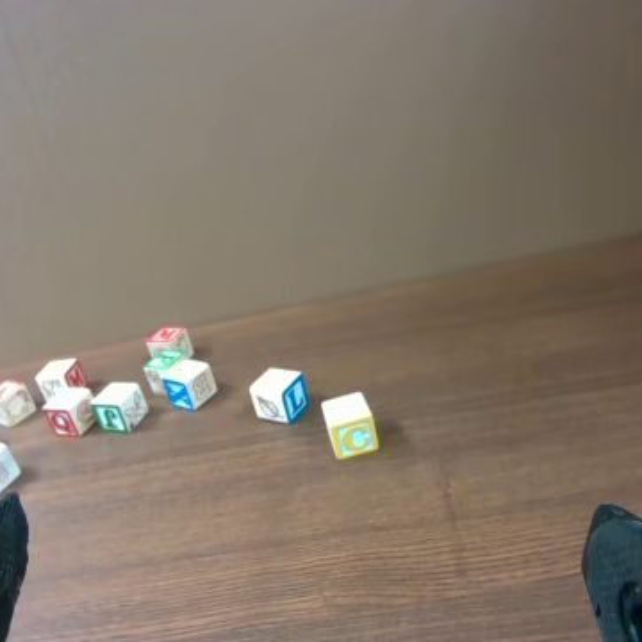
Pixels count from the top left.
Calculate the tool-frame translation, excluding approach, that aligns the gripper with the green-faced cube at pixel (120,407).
Aligning the claw with the green-faced cube at pixel (120,407) in the gripper frame takes 15.3 centimetres left and 18.7 centimetres down.
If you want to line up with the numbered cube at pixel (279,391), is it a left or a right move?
Left, no doubt.
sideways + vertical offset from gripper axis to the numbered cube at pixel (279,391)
Aligning the claw with the numbered cube at pixel (279,391) in the gripper's own frame takes 2.3 centimetres left and 15.6 centimetres down.
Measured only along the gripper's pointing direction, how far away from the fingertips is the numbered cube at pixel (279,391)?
The numbered cube at pixel (279,391): 29.9 centimetres.
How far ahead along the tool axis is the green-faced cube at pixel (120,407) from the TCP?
Around 32.3 centimetres to go.
